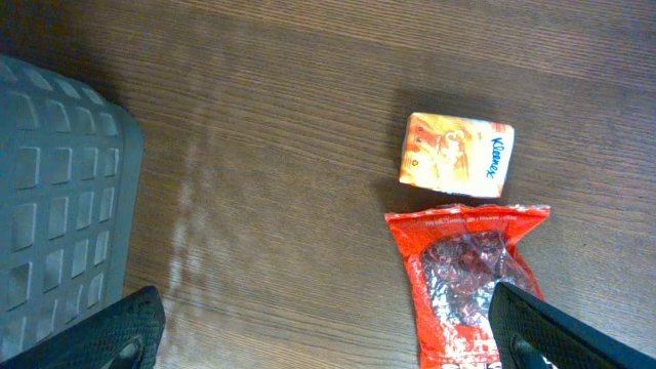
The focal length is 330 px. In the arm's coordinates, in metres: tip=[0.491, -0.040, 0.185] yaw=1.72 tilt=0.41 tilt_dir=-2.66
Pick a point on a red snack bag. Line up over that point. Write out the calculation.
Red snack bag: pixel (456, 240)
Where the gripper would land: (358, 208)
Error right in the image ≈ 0.073 m
Error up in the image ≈ -0.017 m
Image right, in the arm's axes = (cos(yaw), sin(yaw)) = (cos(1.72), sin(1.72)) = (-0.149, 0.989)
Image up, in the arm's axes = (-sin(yaw), cos(yaw)) = (-0.989, -0.149)
Move = error right × image right + error up × image up = 0.073 × (-0.149, 0.989) + (-0.017) × (-0.989, -0.149) = (0.006, 0.075) m
Target = tip + move = (0.491, -0.040) + (0.006, 0.075) = (0.497, 0.035) m
Length of the move = √(0.006² + 0.075²) = 0.075 m
Lined up to begin with (within 0.02 m)? 0.075 ≥ 0.02, so no
